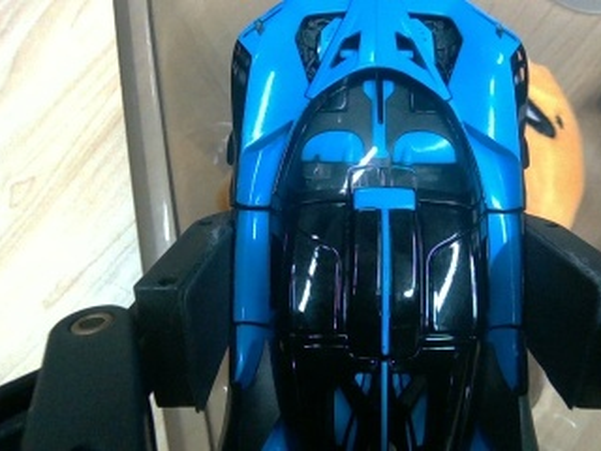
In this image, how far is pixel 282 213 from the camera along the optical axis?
3.07 inches

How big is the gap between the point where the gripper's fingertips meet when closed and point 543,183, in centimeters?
8.6

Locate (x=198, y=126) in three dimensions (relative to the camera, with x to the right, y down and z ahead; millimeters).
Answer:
(-58, -57, 240)

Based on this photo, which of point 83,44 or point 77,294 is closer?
point 77,294

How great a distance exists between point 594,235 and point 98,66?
0.309 m

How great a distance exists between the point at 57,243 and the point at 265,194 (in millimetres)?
210

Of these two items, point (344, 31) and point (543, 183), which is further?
point (543, 183)

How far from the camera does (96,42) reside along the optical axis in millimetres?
263

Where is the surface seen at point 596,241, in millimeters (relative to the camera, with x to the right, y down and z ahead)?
(166, 9, 214)

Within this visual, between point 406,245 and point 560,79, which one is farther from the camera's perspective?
point 560,79

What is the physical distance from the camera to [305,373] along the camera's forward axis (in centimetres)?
7.2

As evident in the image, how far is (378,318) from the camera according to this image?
7.0cm

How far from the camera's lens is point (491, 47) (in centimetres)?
7.8

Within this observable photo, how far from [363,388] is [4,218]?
256mm

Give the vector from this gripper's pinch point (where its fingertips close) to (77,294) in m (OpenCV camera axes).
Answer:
(-0.142, 0.031, 0.125)

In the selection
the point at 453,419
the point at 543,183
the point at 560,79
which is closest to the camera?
the point at 453,419

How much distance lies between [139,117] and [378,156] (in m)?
0.070

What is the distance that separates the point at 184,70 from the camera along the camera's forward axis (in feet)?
0.829

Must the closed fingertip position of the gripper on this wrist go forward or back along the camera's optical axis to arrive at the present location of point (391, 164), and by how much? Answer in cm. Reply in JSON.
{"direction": "back", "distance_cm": 3.7}

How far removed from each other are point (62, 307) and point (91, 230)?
0.045 m

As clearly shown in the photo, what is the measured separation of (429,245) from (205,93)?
209mm

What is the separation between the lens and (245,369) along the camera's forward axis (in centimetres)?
7.6

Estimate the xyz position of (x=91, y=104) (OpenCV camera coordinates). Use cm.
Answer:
(-12.5, -7.3, 25.6)

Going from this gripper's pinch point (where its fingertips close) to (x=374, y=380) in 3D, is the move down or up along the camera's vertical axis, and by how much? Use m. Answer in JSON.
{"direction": "down", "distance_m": 0.019}

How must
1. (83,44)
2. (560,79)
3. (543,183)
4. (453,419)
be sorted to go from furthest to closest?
1. (83,44)
2. (560,79)
3. (543,183)
4. (453,419)

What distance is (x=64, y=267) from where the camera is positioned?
0.788ft

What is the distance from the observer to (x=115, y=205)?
244 mm
